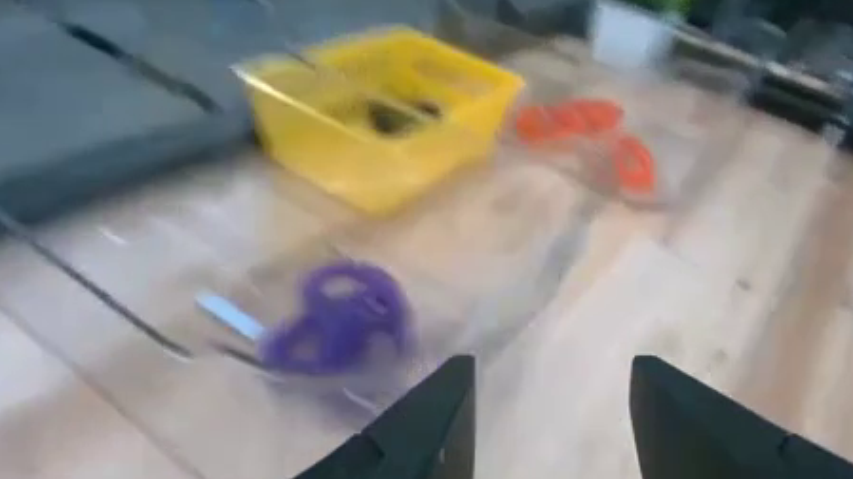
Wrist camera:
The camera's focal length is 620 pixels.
Left or right: where is the purple spring keychain relative to the jaws?
=> Left, judging by the image.
How deep is the purple spring keychain relative to the fingertips, in the gripper's pointing direction, in metres? Roughly is fine.
=> 0.17 meters from the fingertips.
